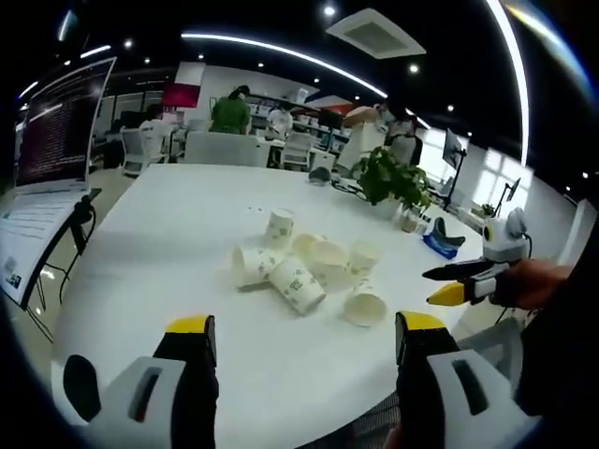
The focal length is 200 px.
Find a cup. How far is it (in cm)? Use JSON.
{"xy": [290, 278], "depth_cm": 32.1}
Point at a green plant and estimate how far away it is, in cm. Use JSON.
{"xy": [386, 178], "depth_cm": 76.7}
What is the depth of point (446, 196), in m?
1.86
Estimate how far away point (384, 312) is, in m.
0.33
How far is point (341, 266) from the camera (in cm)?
33.7
